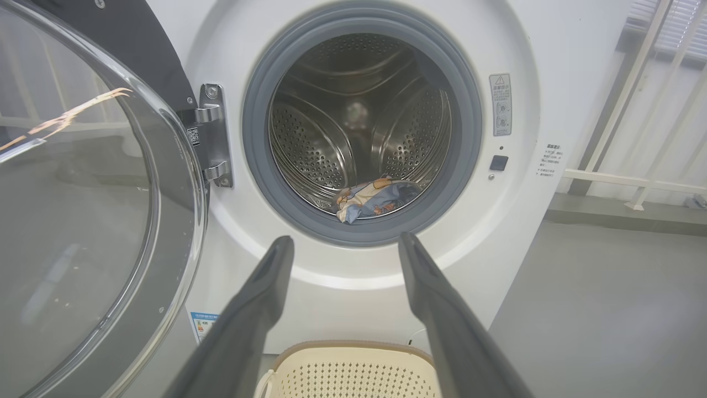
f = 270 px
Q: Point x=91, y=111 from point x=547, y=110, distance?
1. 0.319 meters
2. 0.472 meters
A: 2
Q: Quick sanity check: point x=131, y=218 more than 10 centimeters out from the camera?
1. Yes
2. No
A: 1
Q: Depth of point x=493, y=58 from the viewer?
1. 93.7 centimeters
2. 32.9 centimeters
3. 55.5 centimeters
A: 2
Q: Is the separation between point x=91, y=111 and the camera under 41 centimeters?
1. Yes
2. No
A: 1
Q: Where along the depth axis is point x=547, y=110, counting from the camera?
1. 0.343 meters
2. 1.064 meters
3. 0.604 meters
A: 1
